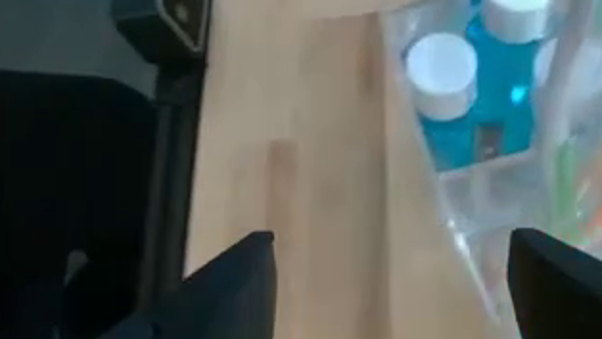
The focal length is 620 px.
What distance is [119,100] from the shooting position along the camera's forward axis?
2.252ft

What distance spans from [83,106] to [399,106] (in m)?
0.472

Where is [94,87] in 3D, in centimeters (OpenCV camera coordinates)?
(-22.7, -9.2, 69.8)

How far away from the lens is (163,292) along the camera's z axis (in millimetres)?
292

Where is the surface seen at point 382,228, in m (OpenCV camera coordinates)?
(0.037, 0.026, 0.277)

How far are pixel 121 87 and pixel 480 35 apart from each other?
1.854 feet

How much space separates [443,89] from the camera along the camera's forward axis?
19.3 cm

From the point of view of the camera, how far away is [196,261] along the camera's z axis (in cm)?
29.4

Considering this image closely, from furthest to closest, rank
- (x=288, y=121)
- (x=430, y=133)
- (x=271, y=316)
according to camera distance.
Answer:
(x=288, y=121), (x=430, y=133), (x=271, y=316)

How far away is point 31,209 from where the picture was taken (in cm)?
66.1

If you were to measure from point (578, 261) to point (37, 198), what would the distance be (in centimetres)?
65.2

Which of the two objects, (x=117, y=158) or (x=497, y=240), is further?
(x=117, y=158)

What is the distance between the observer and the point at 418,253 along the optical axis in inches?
10.61

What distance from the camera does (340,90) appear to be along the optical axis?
30.7 centimetres

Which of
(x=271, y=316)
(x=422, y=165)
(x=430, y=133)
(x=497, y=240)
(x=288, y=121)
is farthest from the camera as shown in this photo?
(x=288, y=121)

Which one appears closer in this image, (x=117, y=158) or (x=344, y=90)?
(x=344, y=90)

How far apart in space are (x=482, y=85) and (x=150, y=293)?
178 mm

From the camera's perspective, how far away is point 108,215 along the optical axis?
2.217ft

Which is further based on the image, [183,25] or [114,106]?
[114,106]

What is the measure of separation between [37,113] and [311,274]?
48.8 centimetres

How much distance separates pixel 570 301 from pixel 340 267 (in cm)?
19.8

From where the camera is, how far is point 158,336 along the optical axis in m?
0.069

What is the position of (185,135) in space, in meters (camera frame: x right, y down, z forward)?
(-0.058, -0.018, 0.320)
